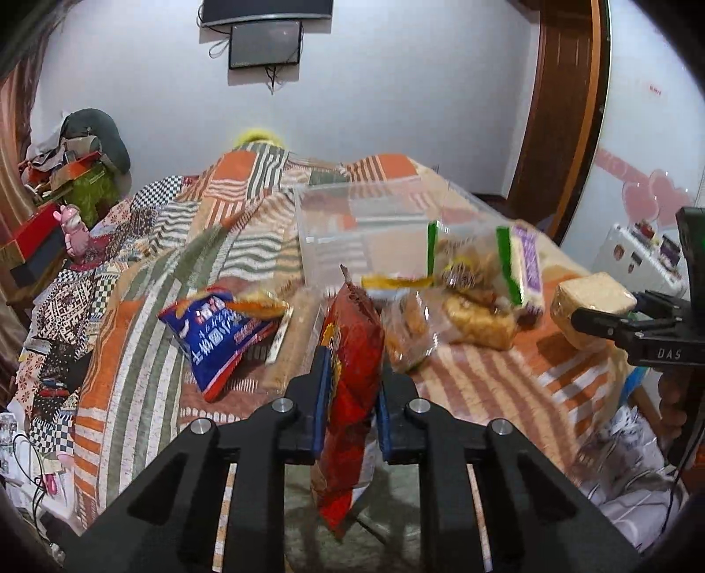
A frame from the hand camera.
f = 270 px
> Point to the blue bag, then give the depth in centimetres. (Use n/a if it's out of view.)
(x=216, y=331), 21.1 centimetres
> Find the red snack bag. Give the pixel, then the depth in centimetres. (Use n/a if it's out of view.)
(x=350, y=379), 8.2 centimetres
